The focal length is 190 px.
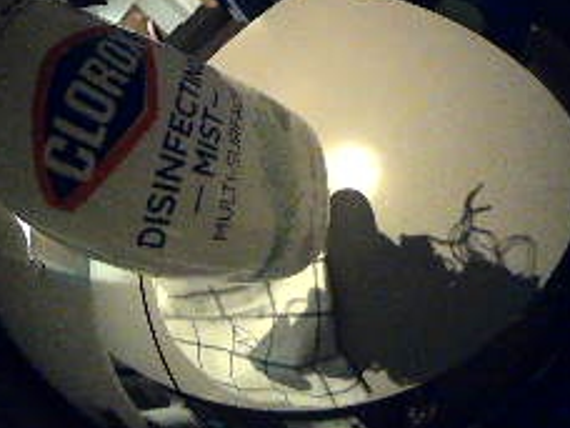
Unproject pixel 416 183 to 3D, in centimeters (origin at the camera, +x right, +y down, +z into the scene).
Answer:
(13.5, -2.1, 17.0)

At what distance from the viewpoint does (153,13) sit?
218.6 centimetres

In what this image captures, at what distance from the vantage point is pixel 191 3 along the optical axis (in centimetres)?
233.5

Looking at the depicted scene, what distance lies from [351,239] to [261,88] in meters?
0.297

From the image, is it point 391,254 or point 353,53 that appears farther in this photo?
point 353,53

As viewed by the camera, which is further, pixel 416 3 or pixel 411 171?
pixel 416 3

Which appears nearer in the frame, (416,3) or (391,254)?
(391,254)

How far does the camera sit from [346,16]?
0.214 metres

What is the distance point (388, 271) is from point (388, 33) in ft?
1.113

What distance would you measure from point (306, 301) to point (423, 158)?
192 millimetres

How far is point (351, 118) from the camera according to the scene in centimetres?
20.8

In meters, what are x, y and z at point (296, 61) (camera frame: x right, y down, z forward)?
(0.020, -0.269, 0.261)

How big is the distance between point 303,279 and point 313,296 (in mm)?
21

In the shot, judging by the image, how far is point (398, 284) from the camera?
6.82 inches

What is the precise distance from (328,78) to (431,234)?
0.249 metres

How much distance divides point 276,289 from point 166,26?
19.861 feet

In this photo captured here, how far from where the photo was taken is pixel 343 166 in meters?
0.210

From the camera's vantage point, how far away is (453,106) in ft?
0.470

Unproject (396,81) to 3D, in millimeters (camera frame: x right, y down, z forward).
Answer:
(150, -159, 177)

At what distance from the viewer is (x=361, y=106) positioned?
7.92 inches

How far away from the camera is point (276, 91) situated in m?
0.274
